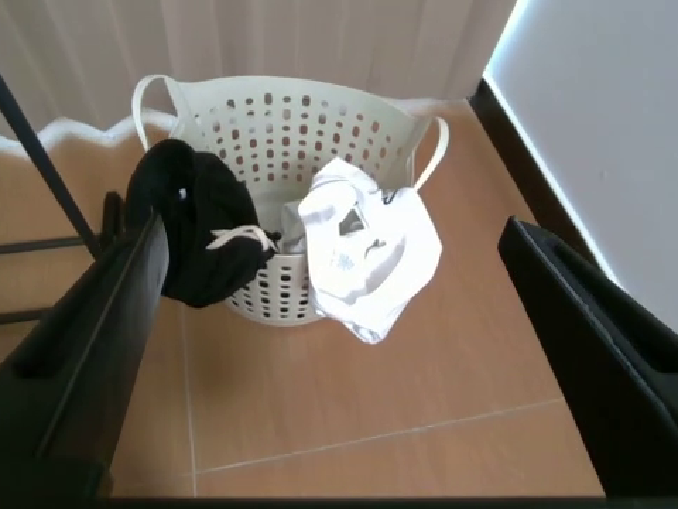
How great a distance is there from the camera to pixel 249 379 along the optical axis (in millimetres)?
845

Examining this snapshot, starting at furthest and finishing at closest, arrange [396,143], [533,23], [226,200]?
[533,23] > [396,143] > [226,200]

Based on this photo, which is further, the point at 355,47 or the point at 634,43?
the point at 355,47

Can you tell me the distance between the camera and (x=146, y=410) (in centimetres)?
78.8

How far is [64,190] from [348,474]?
66.0cm

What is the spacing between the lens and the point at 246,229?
576mm

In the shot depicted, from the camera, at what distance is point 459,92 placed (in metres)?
1.308

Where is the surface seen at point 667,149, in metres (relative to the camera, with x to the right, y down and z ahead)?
(0.548, -0.177, 0.810)

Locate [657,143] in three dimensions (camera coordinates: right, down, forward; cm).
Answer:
(54.3, -19.0, 82.5)

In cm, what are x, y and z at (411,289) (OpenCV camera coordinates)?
(9.1, 4.4, 59.5)

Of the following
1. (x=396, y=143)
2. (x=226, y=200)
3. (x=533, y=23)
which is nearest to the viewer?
(x=226, y=200)

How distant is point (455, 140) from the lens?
1270 millimetres

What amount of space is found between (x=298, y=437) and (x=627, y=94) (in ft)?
2.794

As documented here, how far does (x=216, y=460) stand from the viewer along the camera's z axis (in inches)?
30.02

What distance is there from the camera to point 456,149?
1254mm

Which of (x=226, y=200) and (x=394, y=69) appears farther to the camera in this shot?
(x=394, y=69)

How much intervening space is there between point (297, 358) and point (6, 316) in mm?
573

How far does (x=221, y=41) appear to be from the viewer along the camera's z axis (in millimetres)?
1027

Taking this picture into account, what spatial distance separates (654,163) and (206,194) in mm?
762

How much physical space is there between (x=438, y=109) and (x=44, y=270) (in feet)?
3.539

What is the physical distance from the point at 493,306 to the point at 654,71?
502mm

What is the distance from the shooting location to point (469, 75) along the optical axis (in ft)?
4.123
